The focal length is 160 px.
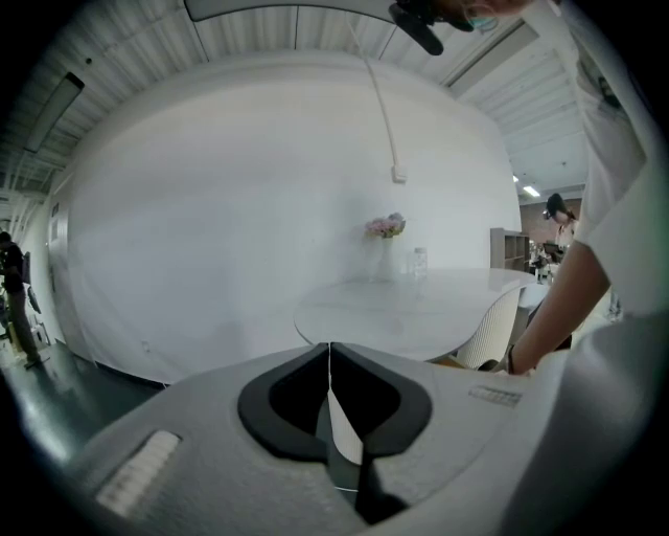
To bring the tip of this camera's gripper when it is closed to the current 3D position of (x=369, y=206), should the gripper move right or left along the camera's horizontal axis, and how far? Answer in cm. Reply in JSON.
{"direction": "right", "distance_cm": 18.7}

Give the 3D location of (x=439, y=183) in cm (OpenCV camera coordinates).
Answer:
(73.8, -57.5, 91.2)

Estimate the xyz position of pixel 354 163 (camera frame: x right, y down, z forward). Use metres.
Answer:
(0.118, -0.575, 0.797)

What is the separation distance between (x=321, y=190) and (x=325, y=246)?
299 millimetres

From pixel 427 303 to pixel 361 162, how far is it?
802mm

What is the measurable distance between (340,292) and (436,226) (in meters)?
0.791

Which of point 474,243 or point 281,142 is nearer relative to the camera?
point 281,142

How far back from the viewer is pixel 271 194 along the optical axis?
73.1cm

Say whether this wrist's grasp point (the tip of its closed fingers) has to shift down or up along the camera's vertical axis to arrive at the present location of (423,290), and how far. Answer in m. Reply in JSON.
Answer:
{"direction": "down", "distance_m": 0.047}

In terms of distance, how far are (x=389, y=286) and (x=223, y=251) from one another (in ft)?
2.720

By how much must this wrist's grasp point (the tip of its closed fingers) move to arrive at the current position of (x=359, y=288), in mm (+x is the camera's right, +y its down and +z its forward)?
(105, 48, 589)

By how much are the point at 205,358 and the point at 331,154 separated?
1387 mm

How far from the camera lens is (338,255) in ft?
2.652

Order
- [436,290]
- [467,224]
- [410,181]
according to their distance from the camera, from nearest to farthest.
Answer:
[436,290] → [410,181] → [467,224]

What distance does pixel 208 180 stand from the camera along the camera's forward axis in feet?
2.165

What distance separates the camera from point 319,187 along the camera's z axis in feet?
2.532

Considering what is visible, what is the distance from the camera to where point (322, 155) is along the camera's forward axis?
2.503ft

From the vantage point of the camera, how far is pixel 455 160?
939 mm

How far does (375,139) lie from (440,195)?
0.570 metres

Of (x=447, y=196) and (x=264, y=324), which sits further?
(x=447, y=196)

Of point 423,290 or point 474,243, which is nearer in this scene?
point 423,290

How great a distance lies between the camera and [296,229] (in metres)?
0.764

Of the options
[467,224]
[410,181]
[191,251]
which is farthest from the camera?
[467,224]

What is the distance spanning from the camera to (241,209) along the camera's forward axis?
0.709m

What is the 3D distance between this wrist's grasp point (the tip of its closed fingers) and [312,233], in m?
0.711

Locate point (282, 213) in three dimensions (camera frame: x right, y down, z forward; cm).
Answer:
(-25.5, -26.4, 74.7)

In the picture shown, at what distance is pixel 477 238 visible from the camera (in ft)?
3.323
